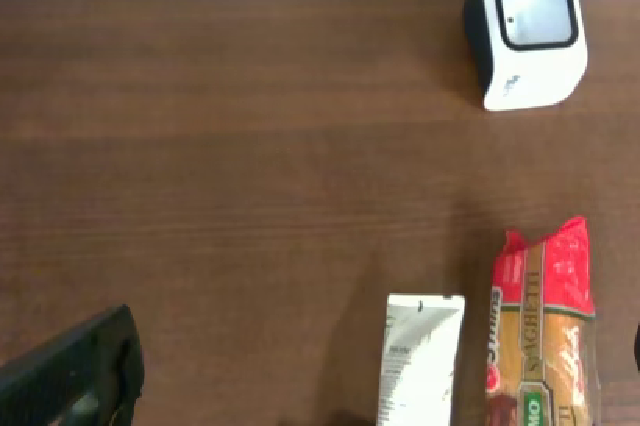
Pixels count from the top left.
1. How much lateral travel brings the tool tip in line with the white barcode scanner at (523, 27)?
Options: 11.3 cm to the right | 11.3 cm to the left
11.3 cm to the right
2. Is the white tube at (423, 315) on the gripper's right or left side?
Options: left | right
right
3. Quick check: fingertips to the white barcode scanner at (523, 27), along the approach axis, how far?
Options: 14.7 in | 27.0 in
14.7 in
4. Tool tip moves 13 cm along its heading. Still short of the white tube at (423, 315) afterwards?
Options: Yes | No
Yes
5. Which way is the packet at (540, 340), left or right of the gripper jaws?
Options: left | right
right
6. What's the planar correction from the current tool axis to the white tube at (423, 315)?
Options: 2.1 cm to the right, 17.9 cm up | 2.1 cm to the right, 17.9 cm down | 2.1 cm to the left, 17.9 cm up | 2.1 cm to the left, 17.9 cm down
2.1 cm to the right, 17.9 cm down
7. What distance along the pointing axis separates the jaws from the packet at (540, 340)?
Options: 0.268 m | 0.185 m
0.185 m
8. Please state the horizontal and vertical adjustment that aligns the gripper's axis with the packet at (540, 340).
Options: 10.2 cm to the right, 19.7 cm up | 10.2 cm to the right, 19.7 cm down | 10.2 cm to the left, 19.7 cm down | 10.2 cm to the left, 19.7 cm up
10.2 cm to the right, 19.7 cm down
